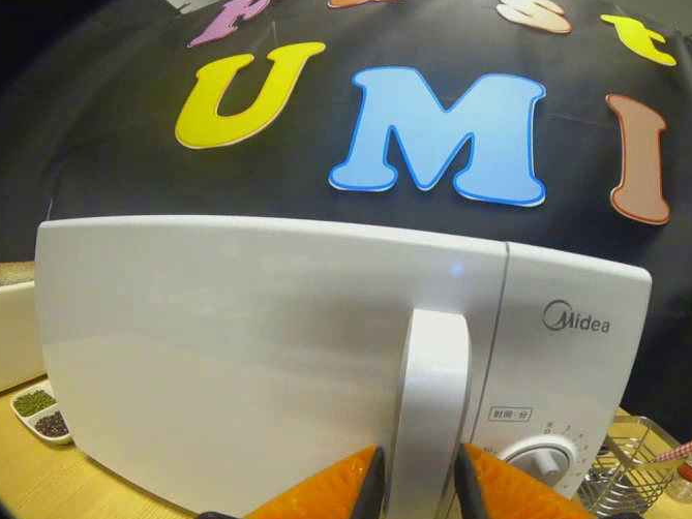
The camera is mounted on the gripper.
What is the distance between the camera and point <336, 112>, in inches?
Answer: Somewhere near 20.6 in.
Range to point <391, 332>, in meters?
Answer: Roughly 0.119 m.
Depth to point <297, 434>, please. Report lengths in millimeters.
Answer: I'd say 127 mm.
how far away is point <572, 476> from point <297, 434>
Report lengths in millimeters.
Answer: They're about 132 mm apart.
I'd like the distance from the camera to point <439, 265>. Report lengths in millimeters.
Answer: It's about 115 mm away.
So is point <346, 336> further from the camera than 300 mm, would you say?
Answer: Nope
